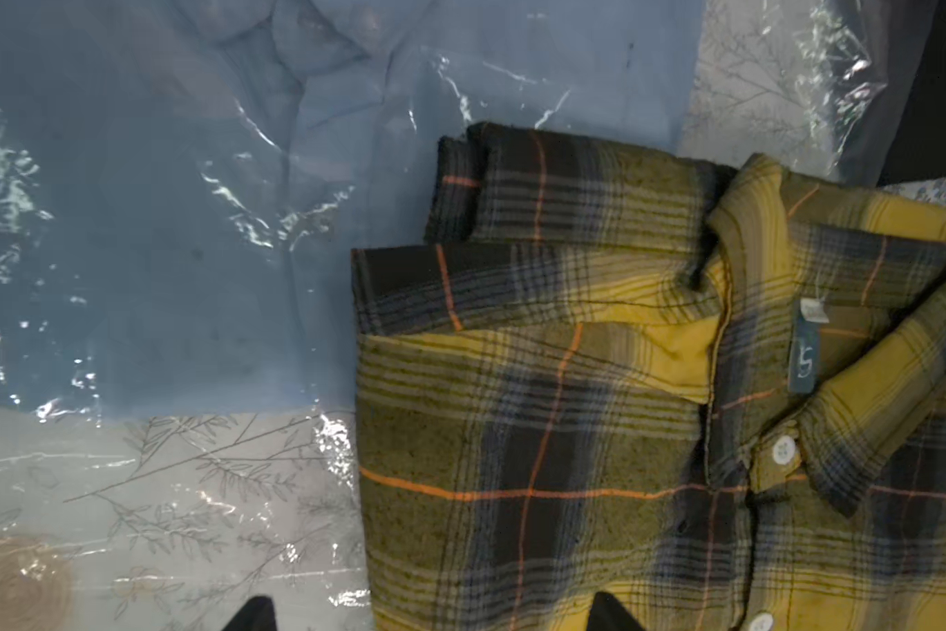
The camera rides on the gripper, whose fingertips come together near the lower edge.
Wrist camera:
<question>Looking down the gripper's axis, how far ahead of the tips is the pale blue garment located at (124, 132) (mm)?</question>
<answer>Roughly 120 millimetres ahead of the tips.</answer>
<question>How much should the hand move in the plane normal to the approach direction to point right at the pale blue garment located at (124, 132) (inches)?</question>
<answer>Go 4.2 inches to the left and 3.1 inches up.</answer>
